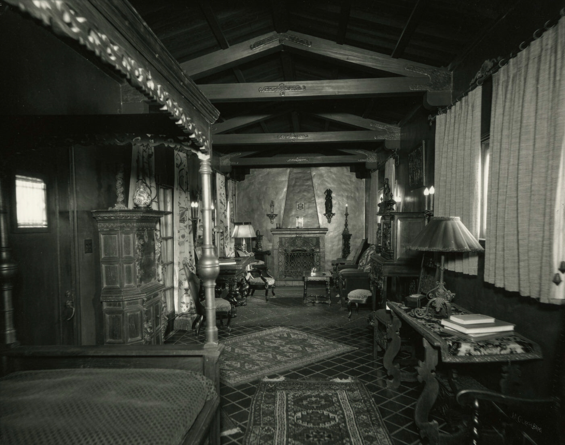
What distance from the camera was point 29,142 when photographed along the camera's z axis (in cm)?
249

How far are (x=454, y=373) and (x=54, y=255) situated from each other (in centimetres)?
374

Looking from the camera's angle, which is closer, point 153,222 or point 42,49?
point 42,49

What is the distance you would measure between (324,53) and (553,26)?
2.72 metres

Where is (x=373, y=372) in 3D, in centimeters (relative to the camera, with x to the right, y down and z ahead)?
(103, 169, 356)

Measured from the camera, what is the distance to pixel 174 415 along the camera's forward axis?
152 cm

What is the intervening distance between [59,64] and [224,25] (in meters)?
1.89

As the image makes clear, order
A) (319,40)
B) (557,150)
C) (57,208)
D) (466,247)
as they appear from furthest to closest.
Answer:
1. (319,40)
2. (57,208)
3. (466,247)
4. (557,150)

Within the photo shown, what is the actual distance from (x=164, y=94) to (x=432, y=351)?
8.12ft

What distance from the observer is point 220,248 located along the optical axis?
317 inches

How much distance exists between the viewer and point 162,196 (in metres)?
5.17

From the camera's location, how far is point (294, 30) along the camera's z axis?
4367mm

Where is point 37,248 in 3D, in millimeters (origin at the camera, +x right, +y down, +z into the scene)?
(-2197, 230, 2830)

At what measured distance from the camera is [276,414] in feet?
9.01

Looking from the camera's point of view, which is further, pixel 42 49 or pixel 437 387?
pixel 42 49

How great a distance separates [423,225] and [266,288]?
3.84 meters

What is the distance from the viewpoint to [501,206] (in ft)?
8.41

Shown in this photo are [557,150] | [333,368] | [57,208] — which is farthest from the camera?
[333,368]

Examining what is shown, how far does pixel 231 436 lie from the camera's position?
2.49 m

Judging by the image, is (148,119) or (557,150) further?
(148,119)

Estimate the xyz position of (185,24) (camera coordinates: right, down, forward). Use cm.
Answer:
(-113, -231, 368)

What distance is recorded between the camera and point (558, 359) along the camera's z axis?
1829mm

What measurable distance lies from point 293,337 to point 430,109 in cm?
367
